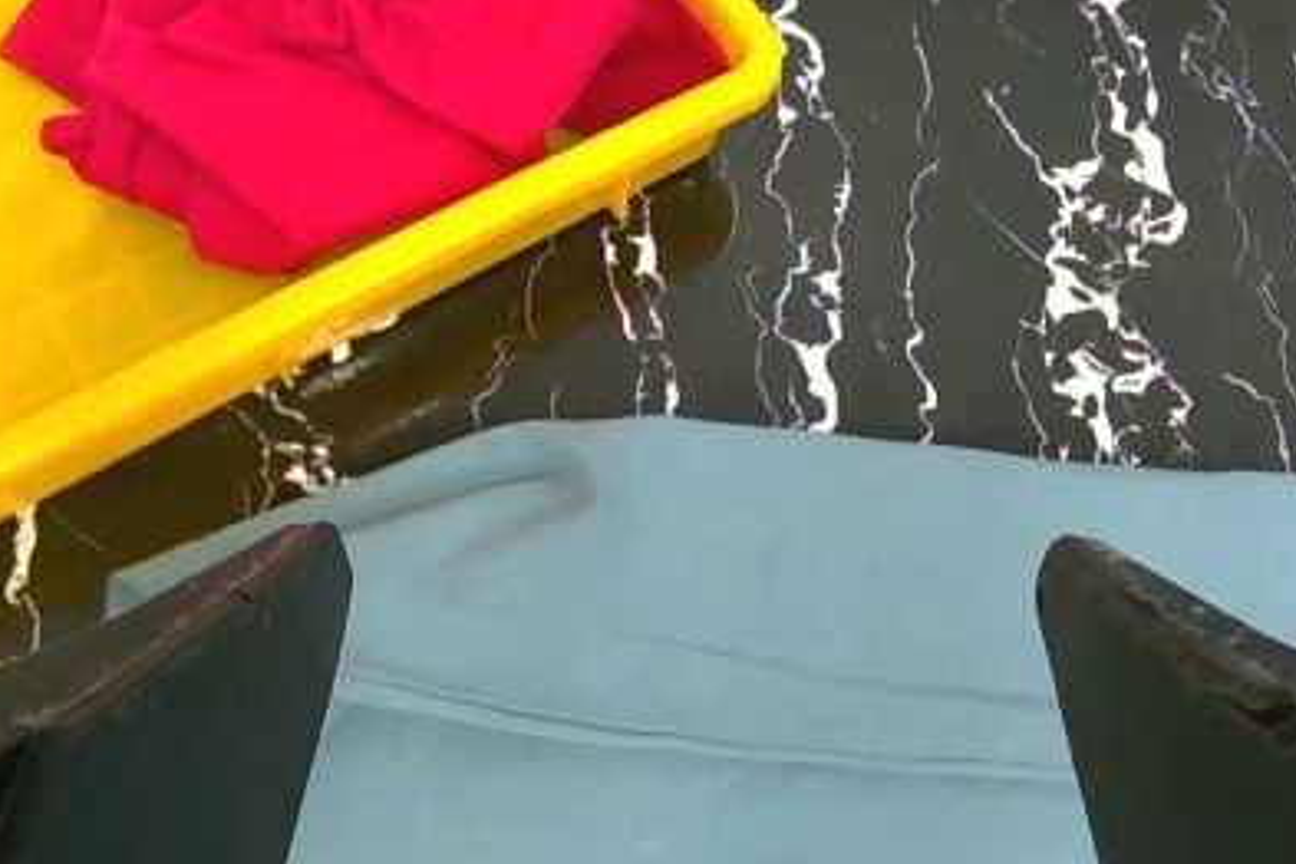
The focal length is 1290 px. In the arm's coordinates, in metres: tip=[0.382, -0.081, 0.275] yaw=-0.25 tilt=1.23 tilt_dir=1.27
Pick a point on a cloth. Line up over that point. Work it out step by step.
Cloth: pixel (341, 4)
Spot straight below the gripper: (586, 770)
Gap right in the image ~ -0.083 m
Gap up in the image ~ 0.206 m
Image right, in the arm's axes = (cos(yaw), sin(yaw)) = (cos(-0.25), sin(-0.25)) = (0.969, -0.247)
Image up, in the arm's axes = (-sin(yaw), cos(yaw)) = (0.247, 0.969)
Move = gap right * image right + gap up * image up = -0.083 * (0.969, -0.247) + 0.206 * (0.247, 0.969) = (-0.030, 0.220) m
Goal = tip + move = (0.382, -0.081) + (-0.030, 0.220) = (0.352, 0.139) m
Length of the move = sqrt((-0.030)**2 + 0.220**2) = 0.222 m
Already lined up (within 0.02 m)? 0.222 >= 0.02, so no
